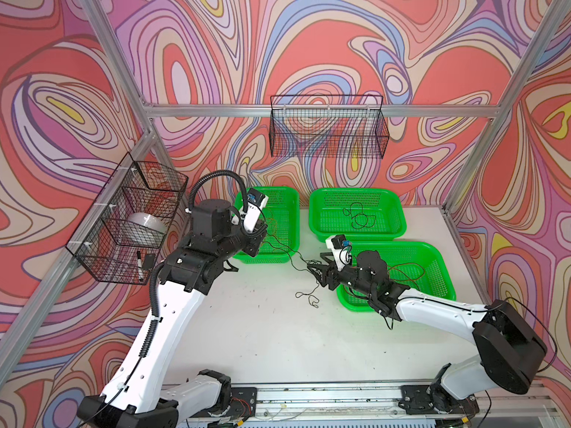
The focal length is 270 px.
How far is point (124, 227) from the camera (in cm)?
70.9
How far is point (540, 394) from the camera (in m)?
0.772
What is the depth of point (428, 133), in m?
1.033
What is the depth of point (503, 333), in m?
0.506
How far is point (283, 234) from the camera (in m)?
1.134
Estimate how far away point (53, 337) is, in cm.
59.3
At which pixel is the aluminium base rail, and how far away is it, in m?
(376, 414), 0.731 m
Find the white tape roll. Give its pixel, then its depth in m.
(141, 226), 0.706 m
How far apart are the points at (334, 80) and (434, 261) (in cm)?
70.6
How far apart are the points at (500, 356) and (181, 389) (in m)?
0.571
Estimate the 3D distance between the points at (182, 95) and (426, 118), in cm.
85.2
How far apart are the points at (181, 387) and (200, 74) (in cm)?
87.3
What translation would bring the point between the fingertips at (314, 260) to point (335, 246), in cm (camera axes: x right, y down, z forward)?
5.2, -4.6, -10.0
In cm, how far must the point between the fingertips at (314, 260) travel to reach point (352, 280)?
14.5
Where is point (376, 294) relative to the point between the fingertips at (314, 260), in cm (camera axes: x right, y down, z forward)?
14.4, 6.6, -15.9
